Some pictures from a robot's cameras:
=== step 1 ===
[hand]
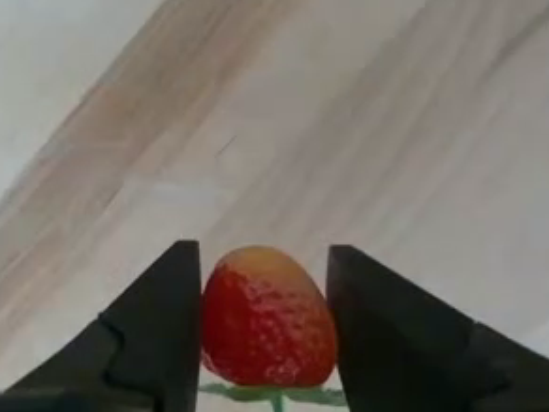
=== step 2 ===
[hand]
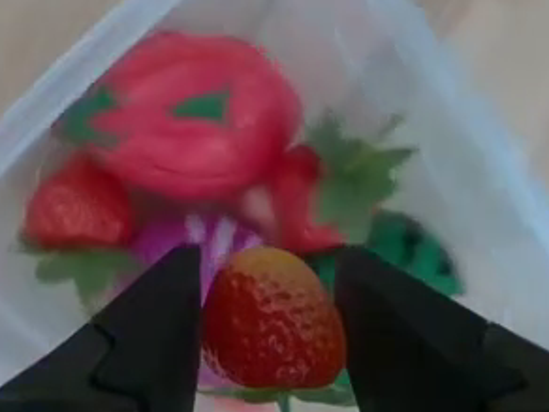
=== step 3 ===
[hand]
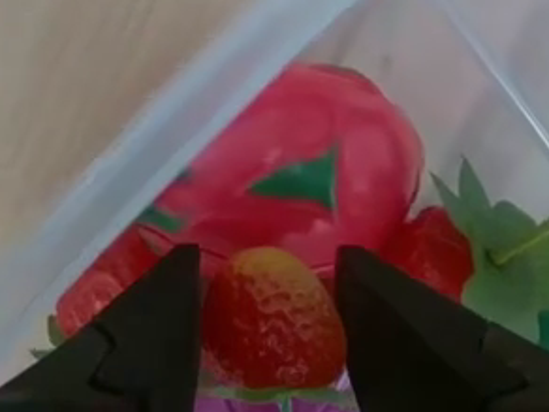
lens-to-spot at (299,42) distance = 15.7cm
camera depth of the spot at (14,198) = 14.5cm
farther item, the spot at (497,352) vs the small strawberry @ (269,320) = The small strawberry @ (269,320)
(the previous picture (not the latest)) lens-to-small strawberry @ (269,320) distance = 11.0cm
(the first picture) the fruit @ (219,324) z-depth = 9.6cm
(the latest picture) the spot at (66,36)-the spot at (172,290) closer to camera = The spot at (172,290)
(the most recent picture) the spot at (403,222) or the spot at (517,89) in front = The spot at (403,222)
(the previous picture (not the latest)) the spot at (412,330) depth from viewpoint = 7.6cm
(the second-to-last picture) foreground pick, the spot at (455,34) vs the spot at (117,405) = The spot at (117,405)
